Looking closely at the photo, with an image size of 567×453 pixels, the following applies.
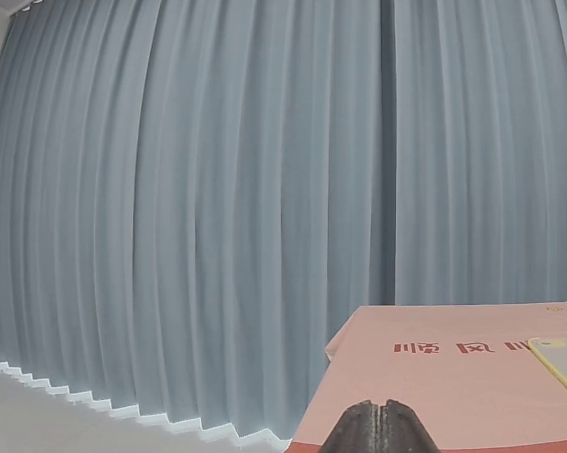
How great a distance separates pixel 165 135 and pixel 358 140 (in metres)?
0.926

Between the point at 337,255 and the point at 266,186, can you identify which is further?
the point at 266,186

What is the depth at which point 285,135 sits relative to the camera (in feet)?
4.434

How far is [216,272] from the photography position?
1.467 meters

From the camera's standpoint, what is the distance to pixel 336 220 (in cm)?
126.9

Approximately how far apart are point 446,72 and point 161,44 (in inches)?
56.81

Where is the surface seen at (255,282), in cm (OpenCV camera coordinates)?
(-12.4, 24.1, 141.9)

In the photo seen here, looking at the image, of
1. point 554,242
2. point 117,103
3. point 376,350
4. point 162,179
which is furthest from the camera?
point 117,103

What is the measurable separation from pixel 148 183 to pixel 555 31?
204.8cm

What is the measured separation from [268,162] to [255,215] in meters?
0.234

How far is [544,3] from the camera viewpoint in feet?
3.374

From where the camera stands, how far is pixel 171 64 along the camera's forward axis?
157.1 cm

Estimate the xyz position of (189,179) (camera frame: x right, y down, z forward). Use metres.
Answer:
(-0.433, -0.213, 1.506)

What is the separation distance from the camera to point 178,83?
5.146 ft

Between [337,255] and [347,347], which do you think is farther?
[337,255]

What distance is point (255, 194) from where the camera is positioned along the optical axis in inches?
56.60

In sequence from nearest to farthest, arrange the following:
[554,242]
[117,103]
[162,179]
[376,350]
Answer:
[376,350], [554,242], [162,179], [117,103]

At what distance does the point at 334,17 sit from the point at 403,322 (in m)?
1.353

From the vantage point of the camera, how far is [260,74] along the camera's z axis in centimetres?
143.8

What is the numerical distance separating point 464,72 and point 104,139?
179.7cm

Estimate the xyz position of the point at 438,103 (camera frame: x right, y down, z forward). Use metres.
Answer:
(0.600, -0.511, 1.164)

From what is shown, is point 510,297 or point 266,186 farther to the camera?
point 266,186

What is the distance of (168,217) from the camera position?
5.056ft
